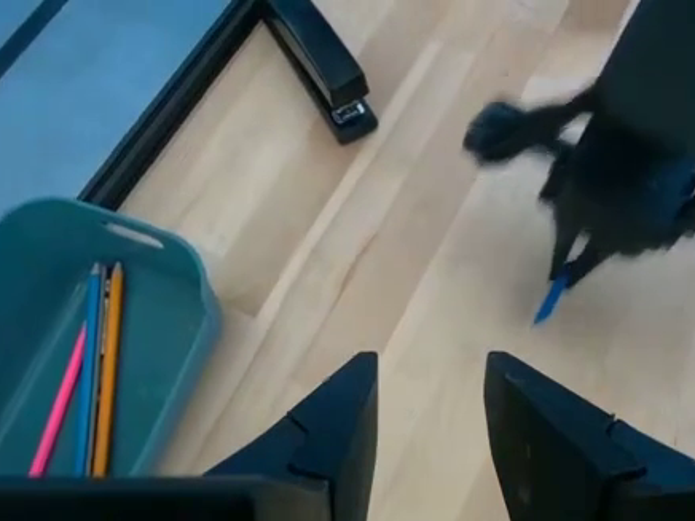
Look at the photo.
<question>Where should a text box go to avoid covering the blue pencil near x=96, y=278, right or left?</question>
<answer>right</answer>
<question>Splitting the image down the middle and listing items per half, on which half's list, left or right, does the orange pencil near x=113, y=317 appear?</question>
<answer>left</answer>
